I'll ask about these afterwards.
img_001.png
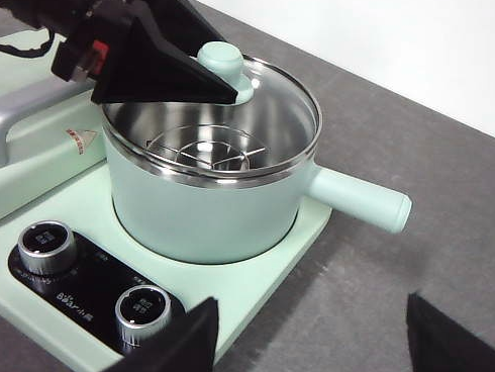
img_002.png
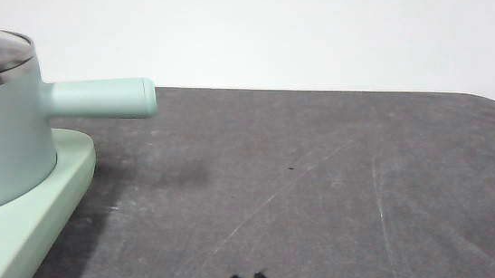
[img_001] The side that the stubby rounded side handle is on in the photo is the right.
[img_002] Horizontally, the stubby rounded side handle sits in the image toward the left.
